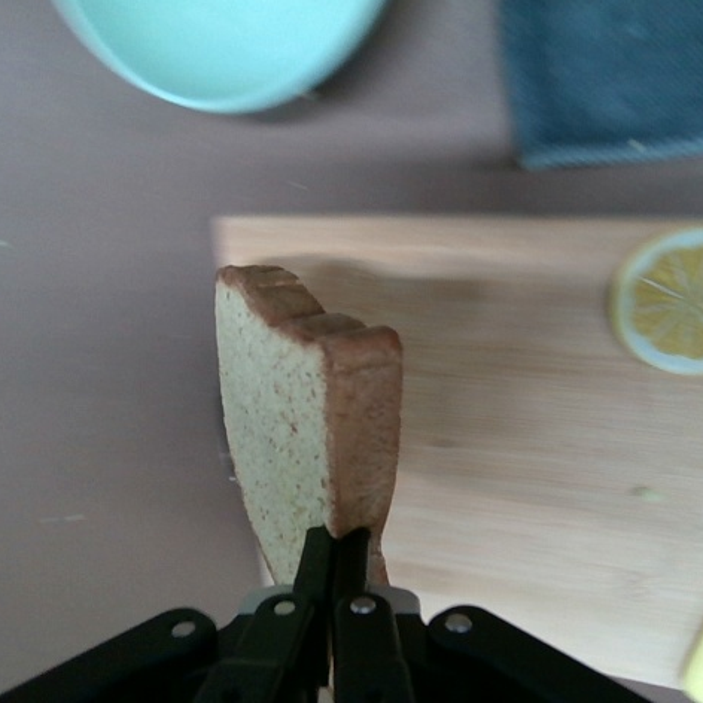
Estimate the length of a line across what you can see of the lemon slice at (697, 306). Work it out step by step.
Real size: about 5.8 cm
Opposite edges: (697, 228), (697, 373)
Size in the image = 373 - 228 = 145 px
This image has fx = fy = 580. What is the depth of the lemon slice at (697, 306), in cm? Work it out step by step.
Depth = focal length * real size / size in the image = 580 * 5.8 / 145 = 23.2 cm
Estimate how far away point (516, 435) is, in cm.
26.8
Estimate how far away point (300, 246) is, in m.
0.264
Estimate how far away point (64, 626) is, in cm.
45.6
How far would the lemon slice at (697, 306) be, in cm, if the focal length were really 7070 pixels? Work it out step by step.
Depth = focal length * real size / size in the image = 7070 * 5.8 / 145 = 282.8 cm
